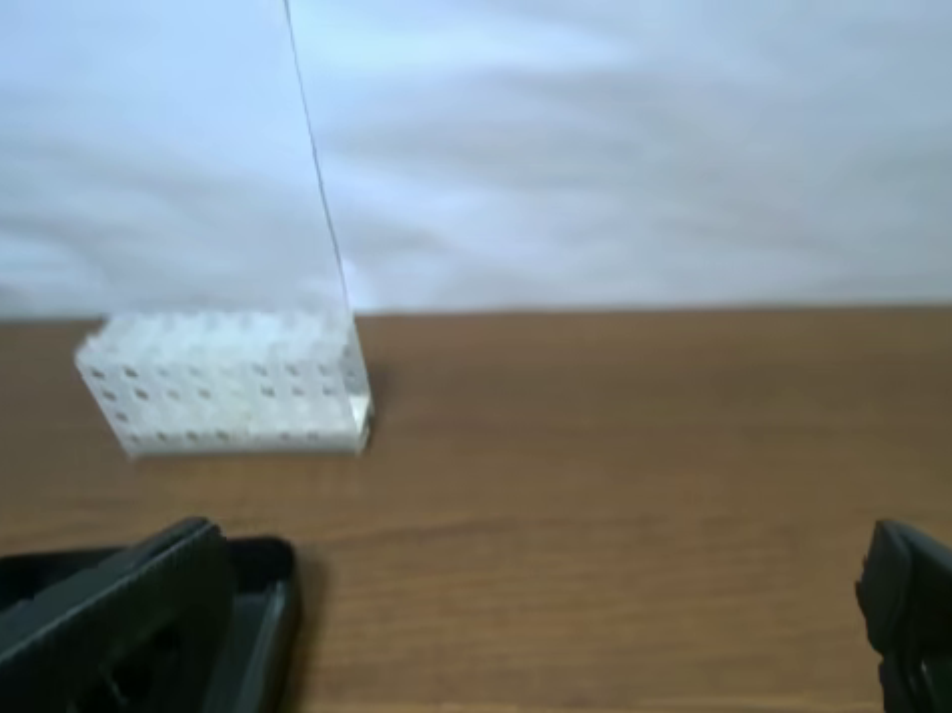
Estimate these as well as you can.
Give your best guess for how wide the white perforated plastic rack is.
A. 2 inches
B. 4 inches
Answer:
B. 4 inches
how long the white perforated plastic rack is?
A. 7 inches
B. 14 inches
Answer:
A. 7 inches
